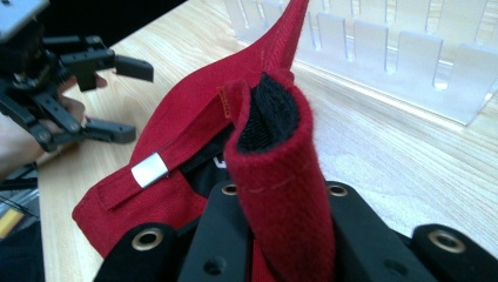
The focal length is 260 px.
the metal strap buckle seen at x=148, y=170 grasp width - 2.7 cm
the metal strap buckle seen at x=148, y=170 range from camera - 21.5 cm
